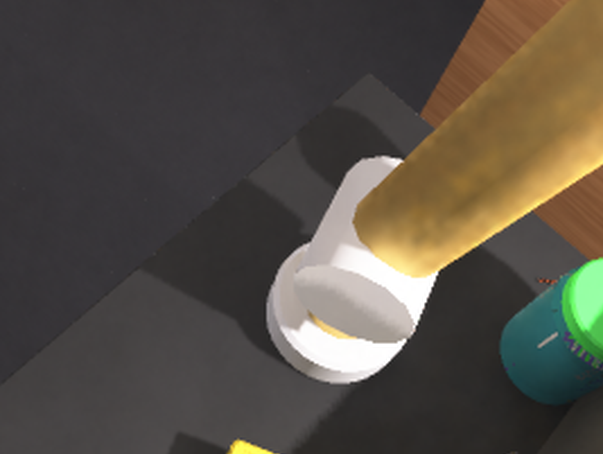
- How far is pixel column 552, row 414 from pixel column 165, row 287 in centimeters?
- Roughly 30.6 cm.
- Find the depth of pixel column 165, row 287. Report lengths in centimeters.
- Roughly 55.7 cm.
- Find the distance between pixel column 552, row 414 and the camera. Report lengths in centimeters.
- Roughly 57.3 cm.
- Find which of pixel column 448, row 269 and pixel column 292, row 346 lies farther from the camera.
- Pixel column 448, row 269.
